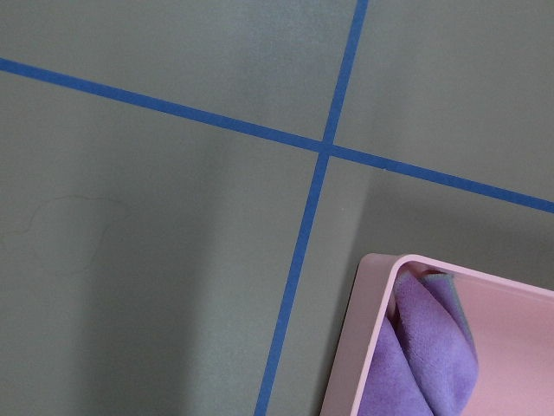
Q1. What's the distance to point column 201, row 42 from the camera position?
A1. 13.7 in

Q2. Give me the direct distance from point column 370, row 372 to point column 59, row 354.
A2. 10.3 in

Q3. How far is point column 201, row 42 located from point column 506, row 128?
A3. 11.3 in

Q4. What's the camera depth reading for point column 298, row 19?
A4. 13.9 in

